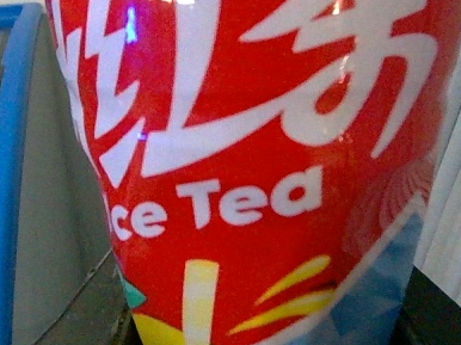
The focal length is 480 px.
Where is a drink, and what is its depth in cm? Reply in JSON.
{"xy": [264, 56], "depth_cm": 5.5}
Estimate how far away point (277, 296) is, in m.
0.06
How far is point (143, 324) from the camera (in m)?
0.07
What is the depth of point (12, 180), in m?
0.40
